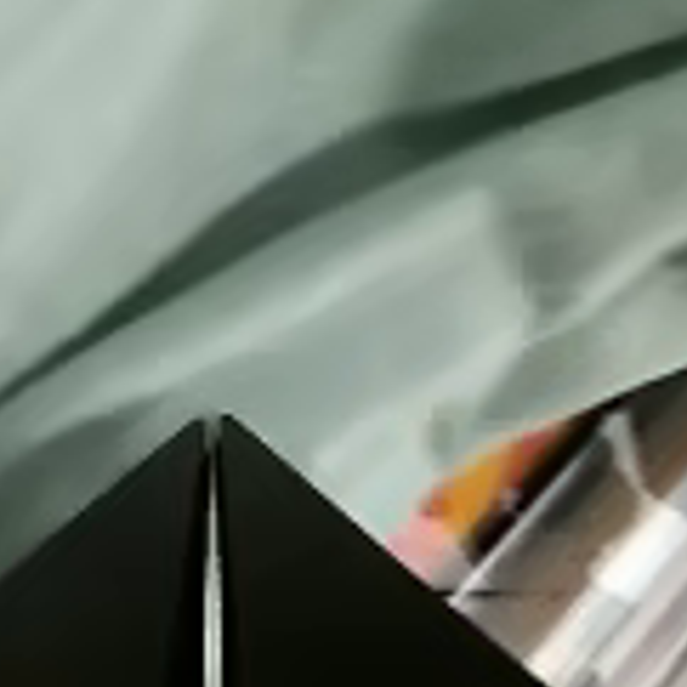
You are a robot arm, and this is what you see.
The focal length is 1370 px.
Operator: How far off is the spot at column 547, row 644 from whoever took this picture? (in m)
Robot: The depth is 0.41 m.
Operator: camera to the spot at column 604, row 564 distance pls
(in m)
Robot: Estimated at 0.41 m.
Operator: How far do you reckon the spot at column 547, row 559 is from the spot at column 604, row 417? (in m)
Robot: About 0.04 m, straight-line.
Operator: Depth to the spot at column 536, row 542, please. (in m)
Robot: 0.38 m.
Operator: Judging from the image, how far is the spot at column 547, row 644 from the spot at column 587, row 593? (in m)
Robot: Around 0.02 m.
Operator: At what distance from the camera does the spot at column 587, row 593 appear? (in m)
Robot: 0.41 m or so.
Operator: how far away is the spot at column 547, row 559 from the camera in this shot
(in m)
Robot: Estimated at 0.39 m.
